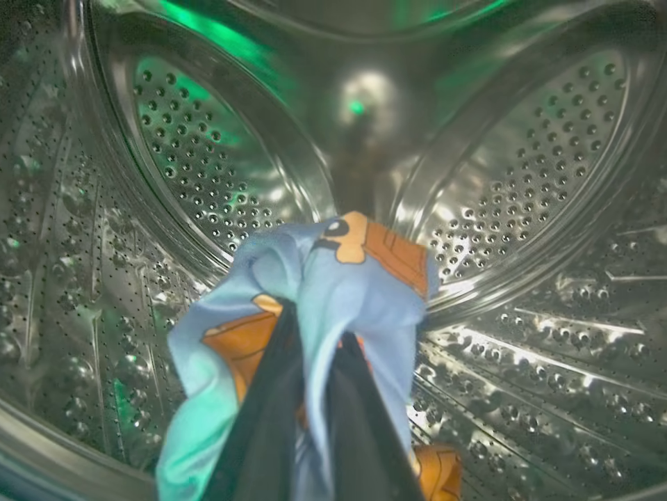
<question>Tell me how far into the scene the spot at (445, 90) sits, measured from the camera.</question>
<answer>Close to 0.258 meters.</answer>
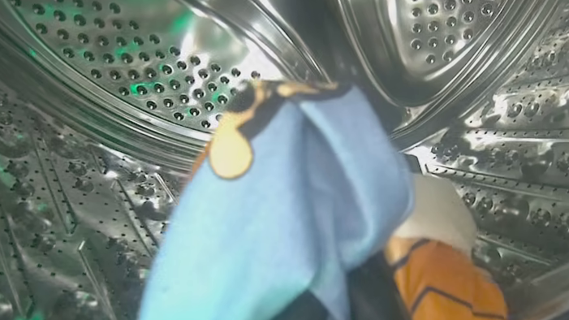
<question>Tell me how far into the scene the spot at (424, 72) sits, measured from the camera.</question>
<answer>Close to 0.295 meters.</answer>
